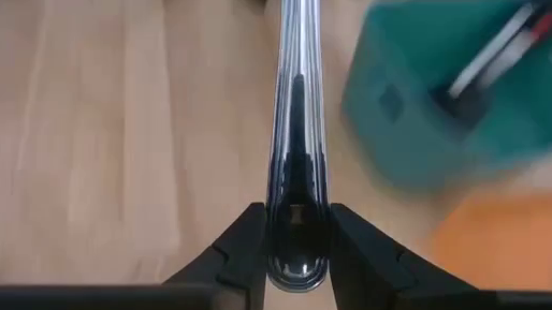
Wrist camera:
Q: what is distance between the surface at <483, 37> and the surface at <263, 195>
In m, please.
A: 0.315
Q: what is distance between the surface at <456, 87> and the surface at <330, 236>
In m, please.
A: 0.358
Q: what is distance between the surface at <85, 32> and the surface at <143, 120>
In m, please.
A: 0.137
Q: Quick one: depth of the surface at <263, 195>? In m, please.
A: 0.323
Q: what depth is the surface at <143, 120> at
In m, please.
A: 0.339
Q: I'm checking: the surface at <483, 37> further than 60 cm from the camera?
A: No
